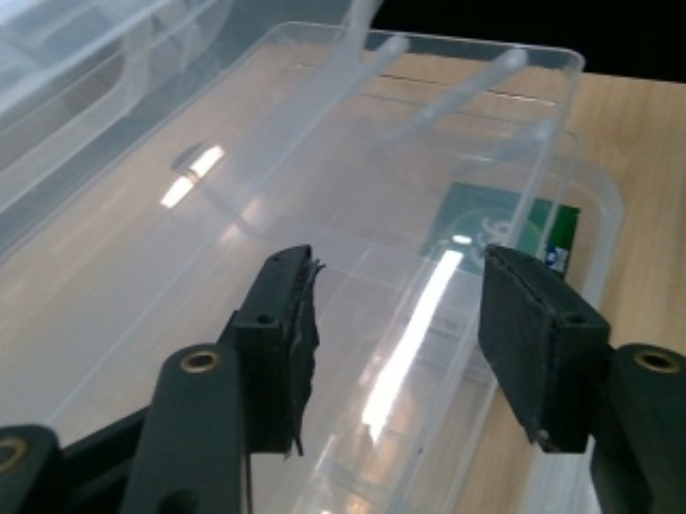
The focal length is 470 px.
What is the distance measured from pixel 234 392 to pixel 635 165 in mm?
404

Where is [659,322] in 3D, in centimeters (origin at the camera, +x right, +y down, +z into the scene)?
(19.8, 4.1, 28.6)

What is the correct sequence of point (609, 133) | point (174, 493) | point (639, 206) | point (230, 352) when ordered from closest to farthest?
1. point (174, 493)
2. point (230, 352)
3. point (639, 206)
4. point (609, 133)

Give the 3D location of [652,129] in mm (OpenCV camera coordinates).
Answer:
(264, -109, 389)

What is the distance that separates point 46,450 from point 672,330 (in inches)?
12.95

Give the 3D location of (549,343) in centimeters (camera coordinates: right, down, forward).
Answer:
(3.6, 1.5, 7.9)

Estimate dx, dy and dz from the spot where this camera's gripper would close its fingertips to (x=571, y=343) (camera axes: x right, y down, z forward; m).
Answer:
(0.026, 0.007, -0.037)

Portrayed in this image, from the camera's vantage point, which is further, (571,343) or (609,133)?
(609,133)

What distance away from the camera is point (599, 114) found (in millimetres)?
412

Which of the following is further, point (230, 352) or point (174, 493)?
point (230, 352)

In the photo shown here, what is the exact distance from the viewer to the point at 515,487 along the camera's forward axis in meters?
0.243

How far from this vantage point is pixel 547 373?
0.262 ft

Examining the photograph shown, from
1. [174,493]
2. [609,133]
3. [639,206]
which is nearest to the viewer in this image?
[174,493]

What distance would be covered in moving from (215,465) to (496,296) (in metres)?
0.077

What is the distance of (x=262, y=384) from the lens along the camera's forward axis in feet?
0.233

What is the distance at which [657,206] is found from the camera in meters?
0.336

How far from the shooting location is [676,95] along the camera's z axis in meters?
0.409

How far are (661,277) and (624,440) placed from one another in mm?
286

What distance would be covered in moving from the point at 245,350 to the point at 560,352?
52 millimetres

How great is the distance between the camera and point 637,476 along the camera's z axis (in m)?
0.067

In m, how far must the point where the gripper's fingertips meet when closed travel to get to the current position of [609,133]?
0.371

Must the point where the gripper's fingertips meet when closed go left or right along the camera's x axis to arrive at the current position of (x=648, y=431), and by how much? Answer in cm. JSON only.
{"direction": "right", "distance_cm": 2.9}

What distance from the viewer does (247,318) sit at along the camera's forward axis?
0.238ft

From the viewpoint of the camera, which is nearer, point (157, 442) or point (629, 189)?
point (157, 442)

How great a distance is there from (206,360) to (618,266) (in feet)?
1.053

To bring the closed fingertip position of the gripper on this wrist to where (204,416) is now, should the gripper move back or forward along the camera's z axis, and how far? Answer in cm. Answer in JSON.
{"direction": "back", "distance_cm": 5.9}

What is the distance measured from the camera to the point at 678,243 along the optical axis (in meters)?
0.315
